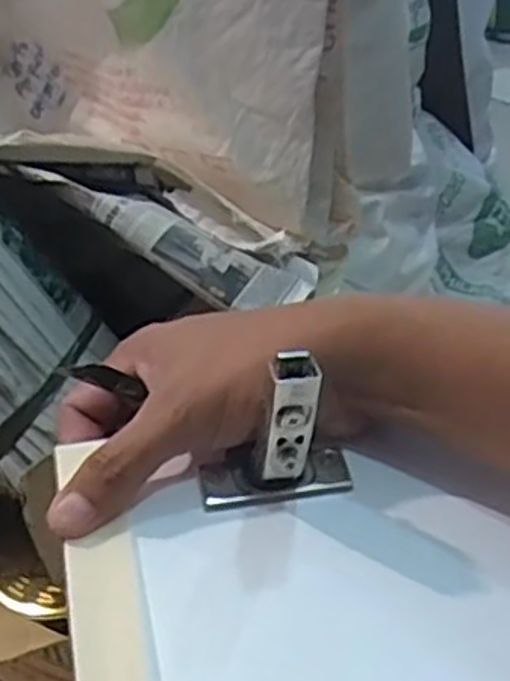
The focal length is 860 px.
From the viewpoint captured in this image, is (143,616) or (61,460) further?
(61,460)

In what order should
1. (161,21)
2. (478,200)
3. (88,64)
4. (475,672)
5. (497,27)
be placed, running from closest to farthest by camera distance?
(475,672)
(161,21)
(88,64)
(478,200)
(497,27)

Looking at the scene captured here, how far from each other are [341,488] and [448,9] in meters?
1.160

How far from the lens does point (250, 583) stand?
0.314m

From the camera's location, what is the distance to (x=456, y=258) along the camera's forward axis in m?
1.415

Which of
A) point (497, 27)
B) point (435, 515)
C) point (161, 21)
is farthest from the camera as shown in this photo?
point (497, 27)

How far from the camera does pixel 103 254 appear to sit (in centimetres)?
87.6

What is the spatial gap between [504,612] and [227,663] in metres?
0.105

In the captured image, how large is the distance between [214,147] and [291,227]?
0.106 meters

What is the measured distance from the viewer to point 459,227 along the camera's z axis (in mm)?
1408

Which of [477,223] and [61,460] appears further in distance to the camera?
[477,223]

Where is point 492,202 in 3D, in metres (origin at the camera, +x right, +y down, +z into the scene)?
(0.407, -0.237, 1.456)

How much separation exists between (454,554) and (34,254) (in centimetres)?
47.9

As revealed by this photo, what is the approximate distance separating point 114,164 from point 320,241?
0.784ft

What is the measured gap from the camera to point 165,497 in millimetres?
338

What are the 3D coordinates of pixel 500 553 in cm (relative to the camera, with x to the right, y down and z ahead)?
(9.6, 8.4, 32.9)

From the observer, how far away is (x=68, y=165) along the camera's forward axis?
72.2cm

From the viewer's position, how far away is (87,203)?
0.692 m

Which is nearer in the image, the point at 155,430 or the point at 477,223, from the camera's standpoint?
the point at 155,430

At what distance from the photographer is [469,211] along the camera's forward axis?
1.416 metres

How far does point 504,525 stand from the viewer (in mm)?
338

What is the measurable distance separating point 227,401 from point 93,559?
0.250ft

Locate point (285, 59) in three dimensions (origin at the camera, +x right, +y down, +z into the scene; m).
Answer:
(0.026, -0.232, 0.719)
